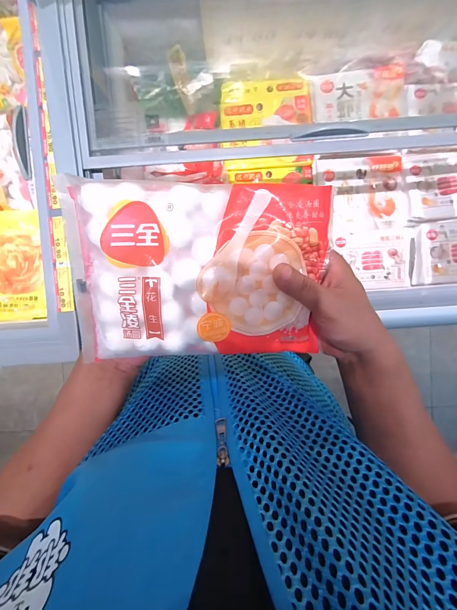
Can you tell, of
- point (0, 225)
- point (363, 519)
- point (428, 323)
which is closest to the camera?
point (363, 519)

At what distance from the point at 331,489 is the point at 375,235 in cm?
81.4

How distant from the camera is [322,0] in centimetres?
62.8

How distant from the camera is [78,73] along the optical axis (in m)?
0.537

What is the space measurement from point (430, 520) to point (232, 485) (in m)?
0.131

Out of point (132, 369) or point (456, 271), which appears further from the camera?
point (456, 271)

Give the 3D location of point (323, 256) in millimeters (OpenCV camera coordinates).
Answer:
(87, -44, 265)

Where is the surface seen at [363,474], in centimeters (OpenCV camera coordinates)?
(10.1, 12.7, 21.7)

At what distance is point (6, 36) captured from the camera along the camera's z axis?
78.3 cm

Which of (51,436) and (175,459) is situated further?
(51,436)

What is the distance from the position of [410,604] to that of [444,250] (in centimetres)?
92.5

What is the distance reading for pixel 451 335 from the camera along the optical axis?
1.472m

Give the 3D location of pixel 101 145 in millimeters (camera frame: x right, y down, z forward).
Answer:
(-238, -300, 543)

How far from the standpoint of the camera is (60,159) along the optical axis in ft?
1.759

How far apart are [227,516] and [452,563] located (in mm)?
135

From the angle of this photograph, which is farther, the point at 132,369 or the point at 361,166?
the point at 361,166

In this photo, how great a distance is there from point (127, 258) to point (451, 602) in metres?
0.309

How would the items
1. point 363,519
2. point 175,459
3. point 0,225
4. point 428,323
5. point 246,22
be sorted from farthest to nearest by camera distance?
point 428,323 > point 0,225 > point 246,22 > point 175,459 > point 363,519

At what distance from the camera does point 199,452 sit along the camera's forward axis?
23.1cm

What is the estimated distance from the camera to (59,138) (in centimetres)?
53.3

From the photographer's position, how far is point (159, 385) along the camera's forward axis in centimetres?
32.5

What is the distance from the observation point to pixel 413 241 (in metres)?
0.853
